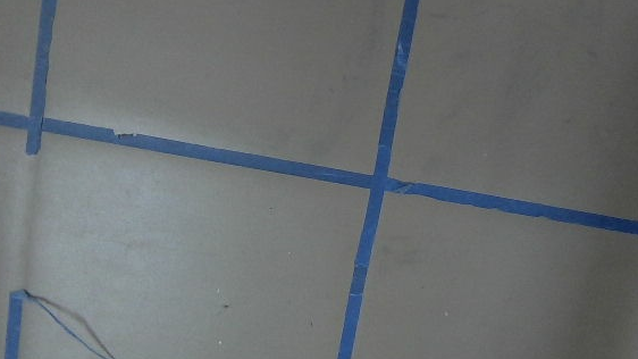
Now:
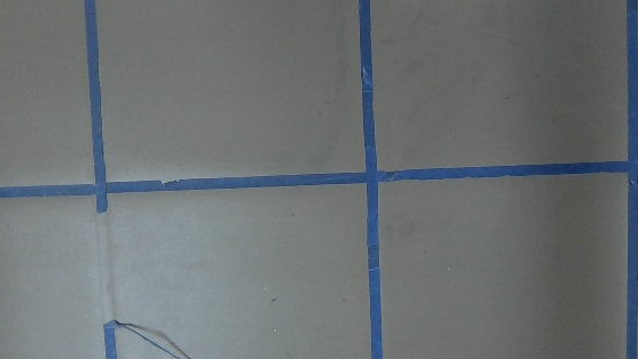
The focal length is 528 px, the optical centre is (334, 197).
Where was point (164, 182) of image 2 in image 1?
[116, 133]
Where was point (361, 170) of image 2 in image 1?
[367, 172]
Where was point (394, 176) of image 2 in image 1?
[407, 188]
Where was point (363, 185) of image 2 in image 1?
[366, 191]
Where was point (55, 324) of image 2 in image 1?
out of view
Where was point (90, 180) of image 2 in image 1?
[23, 110]
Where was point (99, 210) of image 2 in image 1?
[28, 151]
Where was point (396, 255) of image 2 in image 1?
[387, 283]
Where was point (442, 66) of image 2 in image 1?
[497, 64]
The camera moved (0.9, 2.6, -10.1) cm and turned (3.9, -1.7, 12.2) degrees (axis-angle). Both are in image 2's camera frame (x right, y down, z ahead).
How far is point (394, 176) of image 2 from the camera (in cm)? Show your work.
Match in image 1: (407, 188)
Lens distortion: small
Corrected for the turn = (407, 188) rotated by (-3.9, 1.7, -12.2) degrees = (423, 207)
Parallax in y = 207 - 176 = 31 px
Pixels from centre = 207 - 197 = 10 px
Depth = (focal length · move down - pixels from centre · move ahead) / parallax = (528 · 2.6 - 10 · (-10.1)) / 31 = (1372.8 - (-101)) / 31 = 1473.8 / 31 = 47.5 cm
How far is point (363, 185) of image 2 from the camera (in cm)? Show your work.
Match in image 1: (366, 191)
Lens distortion: small
Corrected for the turn = (366, 191) rotated by (-3.9, 1.7, -12.2) degrees = (384, 218)
Parallax in y = 218 - 185 = 33 px
Pixels from centre = 218 - 197 = 21 px
Depth = (focal length · move down - pixels from centre · move ahead) / parallax = (528 · 2.6 - 21 · (-10.1)) / 33 = (1372.8 - (-212.1)) / 33 = 1584.9 / 33 = 48.0 cm
